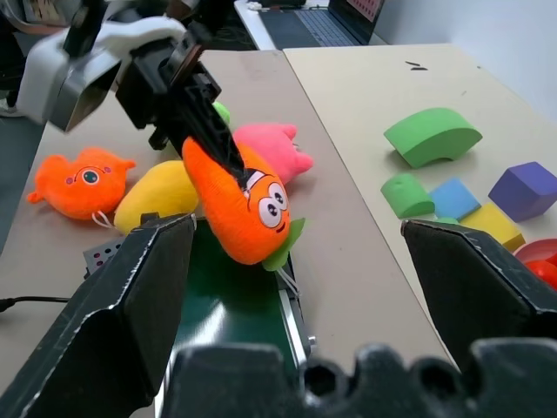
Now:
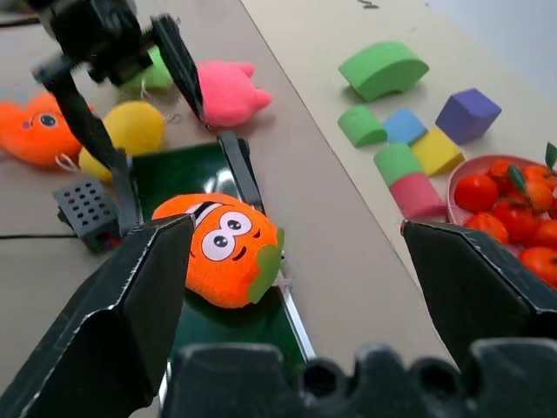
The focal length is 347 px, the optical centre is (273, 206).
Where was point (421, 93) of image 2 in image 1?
[474, 164]
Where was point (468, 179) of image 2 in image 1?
[531, 267]
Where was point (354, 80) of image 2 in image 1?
[401, 146]
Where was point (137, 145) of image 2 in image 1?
[172, 207]
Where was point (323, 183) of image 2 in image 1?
[362, 257]
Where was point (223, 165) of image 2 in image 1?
hidden
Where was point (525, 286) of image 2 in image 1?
on the gripper
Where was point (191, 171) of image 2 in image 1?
hidden
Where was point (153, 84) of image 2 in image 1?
hidden
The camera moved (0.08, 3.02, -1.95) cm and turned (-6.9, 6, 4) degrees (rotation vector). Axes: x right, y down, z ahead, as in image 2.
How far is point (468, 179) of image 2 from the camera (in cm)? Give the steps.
Same point in image 1: (531, 267)
Lens distortion: small
With the camera's turn undone = (531, 267) rotated by (6.9, -6, -4) degrees = (478, 207)
Parallax in y = 207 - 179 = 28 px
Pixels from centre = 207 - 206 = 1 px
Depth = (focal length * move down - pixels from centre * move ahead) / parallax = (347 * 3.02 - 1 * (-1.95)) / 28 = (1047.94 - (-1.95)) / 28 = 1049.89 / 28 = 37.5 cm
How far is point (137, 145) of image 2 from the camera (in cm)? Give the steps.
Same point in image 1: (172, 207)
Lens distortion: small
With the camera's turn undone = (172, 207) rotated by (6.9, -6, -4) degrees = (129, 173)
Parallax in y = 173 - 145 = 28 px
Pixels from centre = 173 - 206 = -33 px
Depth = (focal length * move down - pixels from centre * move ahead) / parallax = (347 * 3.02 - (-33) * (-1.95)) / 28 = (1047.94 - 64.35) / 28 = 983.59 / 28 = 35.1 cm
